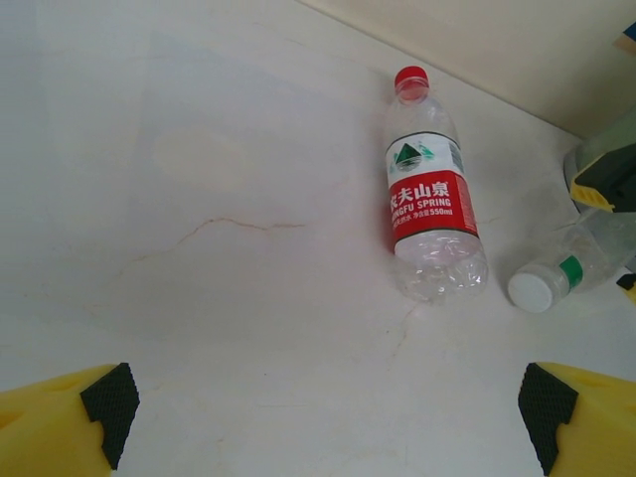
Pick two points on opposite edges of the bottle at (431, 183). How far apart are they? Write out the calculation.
Physical span ≈ 5.7 cm
Opposite edges: (389, 193), (463, 176)
Apparent span = √((463 − 389)² + (193 − 176)²) = 76 px
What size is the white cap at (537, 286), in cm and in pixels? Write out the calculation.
Physical span ≈ 4.3 cm
Opposite edges: (515, 304), (556, 271)
Apparent span = √((556 − 515)² + (304 − 271)²) = 53 px
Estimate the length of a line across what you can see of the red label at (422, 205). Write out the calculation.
Physical span ≈ 5.9 cm
Opposite edges: (390, 208), (470, 201)
Apparent span = √((470 − 390)² + (208 − 201)²) = 80 px
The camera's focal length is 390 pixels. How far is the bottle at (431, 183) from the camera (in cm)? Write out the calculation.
Distance = focal length × physical span / apparent span = 390 × 5.7 / 76 = 29.2 cm
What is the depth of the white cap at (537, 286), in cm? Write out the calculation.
Distance = focal length × physical span / apparent span = 390 × 4.3 / 53 = 31.6 cm
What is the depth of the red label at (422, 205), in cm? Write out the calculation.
Distance = focal length × physical span / apparent span = 390 × 5.9 / 80 = 28.8 cm
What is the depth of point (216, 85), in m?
0.31
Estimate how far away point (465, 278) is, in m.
0.27
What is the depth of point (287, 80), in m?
0.35
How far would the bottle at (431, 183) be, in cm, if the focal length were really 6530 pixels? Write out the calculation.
Distance = focal length × physical span / apparent span = 6530 × 5.7 / 76 = 489.8 cm
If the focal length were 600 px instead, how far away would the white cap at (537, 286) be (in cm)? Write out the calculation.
Distance = focal length × physical span / apparent span = 600 × 4.3 / 53 = 48.7 cm
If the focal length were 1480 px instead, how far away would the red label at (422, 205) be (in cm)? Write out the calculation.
Distance = focal length × physical span / apparent span = 1480 × 5.9 / 80 = 109.2 cm
